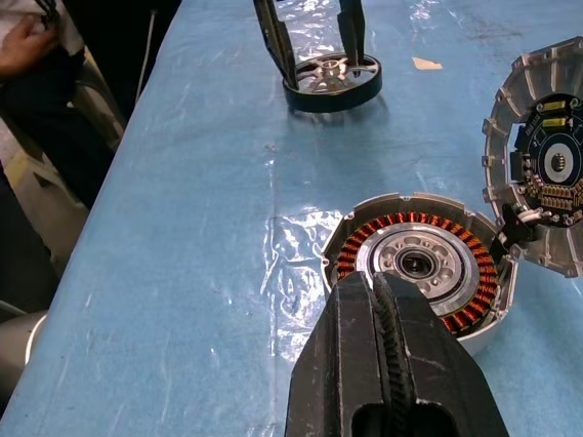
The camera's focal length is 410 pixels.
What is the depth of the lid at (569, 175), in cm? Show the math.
Physical size ≈ 8.9 cm
Edge pixels: (569, 40), (569, 276)
Size in the image = 276 − 40 = 236 px
Depth = focal length × physical size ÷ size in the image = 410 × 8.9 ÷ 236 = 15.5 cm
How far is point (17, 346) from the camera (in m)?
0.297
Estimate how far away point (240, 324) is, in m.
0.205
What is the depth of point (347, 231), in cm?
21.9
